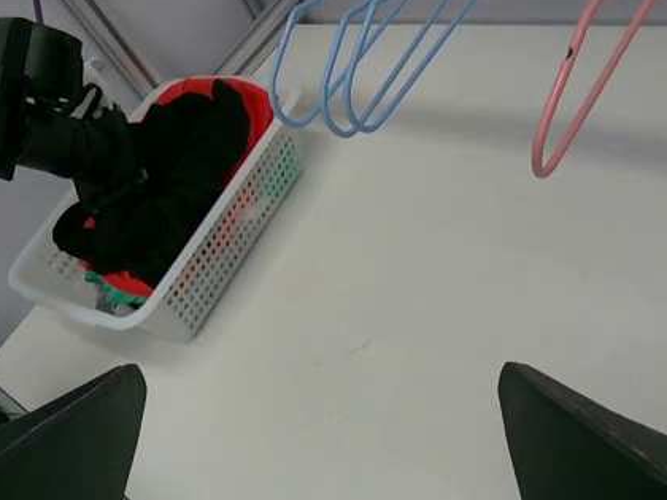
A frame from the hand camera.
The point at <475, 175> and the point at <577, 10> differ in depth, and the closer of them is the point at <475, 175>.
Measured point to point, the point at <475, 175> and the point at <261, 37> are 49.4cm apart.
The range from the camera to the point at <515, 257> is 57.4cm.
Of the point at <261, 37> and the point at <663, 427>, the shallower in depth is the point at <663, 427>.
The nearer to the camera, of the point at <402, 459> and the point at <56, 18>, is the point at <402, 459>.
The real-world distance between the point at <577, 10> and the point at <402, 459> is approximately 57.7cm.
